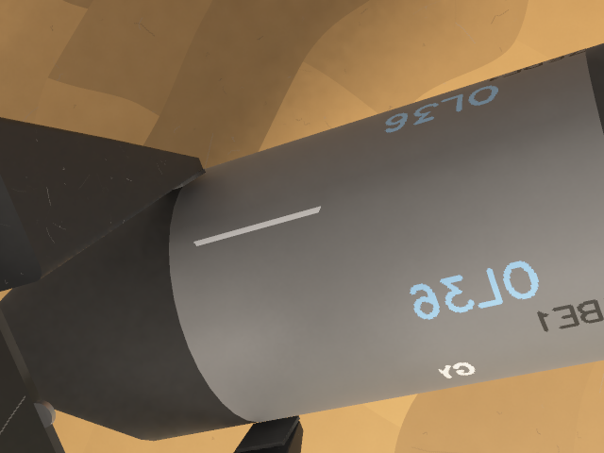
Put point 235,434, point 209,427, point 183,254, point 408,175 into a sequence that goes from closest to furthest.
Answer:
point 408,175 < point 183,254 < point 209,427 < point 235,434

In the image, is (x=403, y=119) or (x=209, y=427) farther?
(x=209, y=427)

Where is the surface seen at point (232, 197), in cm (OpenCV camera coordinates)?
(-1.8, -0.7, 22.4)

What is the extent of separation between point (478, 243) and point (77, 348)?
112mm

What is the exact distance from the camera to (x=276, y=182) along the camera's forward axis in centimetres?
21.9

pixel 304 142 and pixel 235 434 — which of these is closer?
pixel 304 142

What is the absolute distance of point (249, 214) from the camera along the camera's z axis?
0.714ft

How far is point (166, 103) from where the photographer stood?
0.34 m

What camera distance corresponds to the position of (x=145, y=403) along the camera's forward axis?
0.772 ft

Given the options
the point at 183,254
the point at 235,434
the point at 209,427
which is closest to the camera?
the point at 183,254

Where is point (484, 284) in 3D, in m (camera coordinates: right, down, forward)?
(0.041, 0.013, 0.193)

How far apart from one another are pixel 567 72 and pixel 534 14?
161 millimetres

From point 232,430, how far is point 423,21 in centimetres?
17.8

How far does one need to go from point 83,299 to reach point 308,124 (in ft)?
0.46

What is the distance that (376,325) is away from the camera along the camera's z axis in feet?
0.67

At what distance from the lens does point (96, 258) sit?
9.29 inches

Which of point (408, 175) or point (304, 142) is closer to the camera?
point (408, 175)

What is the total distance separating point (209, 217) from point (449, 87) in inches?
6.15

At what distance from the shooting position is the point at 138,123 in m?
0.34

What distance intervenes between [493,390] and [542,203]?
0.543 ft

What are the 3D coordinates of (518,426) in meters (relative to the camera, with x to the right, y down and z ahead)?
(0.083, 0.077, 0.334)

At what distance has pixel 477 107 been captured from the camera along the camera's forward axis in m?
0.20

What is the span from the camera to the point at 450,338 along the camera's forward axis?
0.20m
